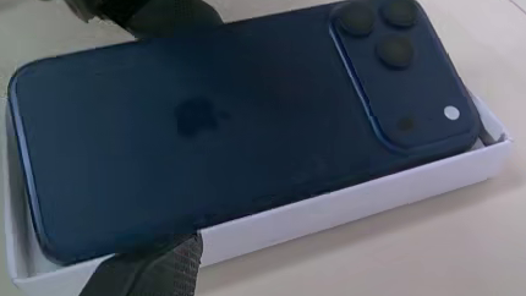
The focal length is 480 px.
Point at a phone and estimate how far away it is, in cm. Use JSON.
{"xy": [154, 140], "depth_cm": 16.9}
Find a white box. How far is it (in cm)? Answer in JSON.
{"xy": [51, 286], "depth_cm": 14.5}
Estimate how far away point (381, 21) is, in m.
0.203
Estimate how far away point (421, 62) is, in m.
0.196
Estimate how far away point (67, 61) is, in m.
0.181
